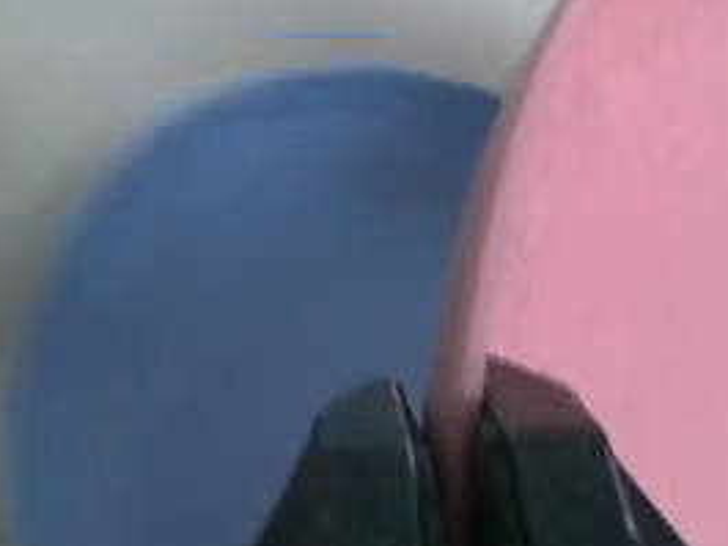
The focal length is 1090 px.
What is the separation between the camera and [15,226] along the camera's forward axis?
0.206 m

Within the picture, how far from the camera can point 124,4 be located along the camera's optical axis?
0.256 meters

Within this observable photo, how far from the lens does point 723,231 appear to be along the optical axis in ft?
0.472

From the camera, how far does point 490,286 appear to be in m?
0.090

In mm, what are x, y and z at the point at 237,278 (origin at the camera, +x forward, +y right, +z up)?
(214, -25, -1)

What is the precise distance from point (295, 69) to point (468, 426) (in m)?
0.199

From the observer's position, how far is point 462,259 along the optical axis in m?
0.091

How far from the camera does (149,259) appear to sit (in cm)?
20.2

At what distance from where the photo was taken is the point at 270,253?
0.222 metres

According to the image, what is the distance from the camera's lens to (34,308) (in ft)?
0.646

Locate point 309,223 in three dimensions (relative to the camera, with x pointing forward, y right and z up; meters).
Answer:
(0.232, -0.012, 0.010)

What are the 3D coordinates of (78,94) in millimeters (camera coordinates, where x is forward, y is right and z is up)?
(233, -61, 38)

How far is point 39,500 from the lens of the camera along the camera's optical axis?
0.173 meters
